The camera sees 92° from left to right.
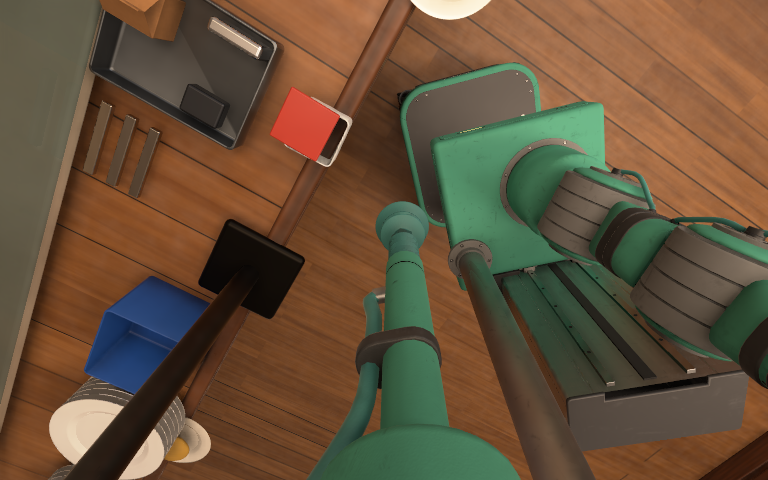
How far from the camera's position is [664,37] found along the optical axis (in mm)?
1449

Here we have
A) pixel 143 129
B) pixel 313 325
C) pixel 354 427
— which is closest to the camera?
pixel 354 427

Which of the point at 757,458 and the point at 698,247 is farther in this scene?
the point at 757,458

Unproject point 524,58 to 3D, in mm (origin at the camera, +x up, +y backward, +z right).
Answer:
(724, -1490, 560)

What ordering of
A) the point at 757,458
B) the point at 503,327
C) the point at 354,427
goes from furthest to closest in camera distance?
the point at 757,458 → the point at 503,327 → the point at 354,427

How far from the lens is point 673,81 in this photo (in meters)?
1.508

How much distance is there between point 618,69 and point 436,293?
1.241 meters

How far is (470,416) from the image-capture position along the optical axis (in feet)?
7.331

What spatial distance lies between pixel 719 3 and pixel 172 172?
1953 mm

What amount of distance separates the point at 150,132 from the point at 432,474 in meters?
0.807

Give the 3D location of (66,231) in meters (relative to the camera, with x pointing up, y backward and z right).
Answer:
(0.018, -0.791, -0.672)

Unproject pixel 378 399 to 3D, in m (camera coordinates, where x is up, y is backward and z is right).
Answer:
(-0.939, -2.202, -0.032)

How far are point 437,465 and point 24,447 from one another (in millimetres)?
1522

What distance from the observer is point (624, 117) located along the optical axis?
156.5 centimetres

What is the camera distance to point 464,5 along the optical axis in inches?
23.62

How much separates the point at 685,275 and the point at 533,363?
0.611 feet

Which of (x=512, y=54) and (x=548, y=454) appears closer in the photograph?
(x=548, y=454)

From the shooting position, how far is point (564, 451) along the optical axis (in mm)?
338

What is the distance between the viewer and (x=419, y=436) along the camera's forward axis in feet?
0.229

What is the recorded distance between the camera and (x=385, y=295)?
15.4cm

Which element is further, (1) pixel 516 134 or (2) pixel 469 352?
(2) pixel 469 352

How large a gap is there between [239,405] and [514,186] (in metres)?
2.219

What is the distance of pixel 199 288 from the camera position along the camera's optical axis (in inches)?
32.93
